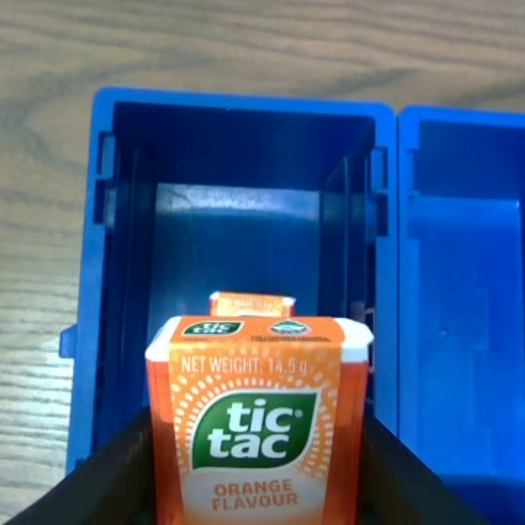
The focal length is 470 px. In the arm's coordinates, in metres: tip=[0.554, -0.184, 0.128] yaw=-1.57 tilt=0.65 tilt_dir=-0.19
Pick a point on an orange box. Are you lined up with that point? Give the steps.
Orange box: at (260, 414)
Going straight down, the gripper lands at: (247, 438)
Offset right in the picture ≈ 0.000 m
Offset up in the picture ≈ 0.008 m
Picture right, in the arm's axes = (cos(yaw), sin(yaw)) = (cos(-1.57), sin(-1.57)) = (0.001, -1.000)
Picture up, in the arm's axes = (-sin(yaw), cos(yaw)) = (1.000, 0.001)
Move = offset right × picture right + offset up × picture up = 0.000 × (0.001, -1.000) + 0.008 × (1.000, 0.001) = (0.008, 0.000) m
Target = tip + move = (0.554, -0.184) + (0.008, 0.000) = (0.562, -0.184) m
Distance to move = √(0.008² + 0.000²) = 0.008 m
Lined up (within 0.02 m)? 0.008 < 0.02, so yes
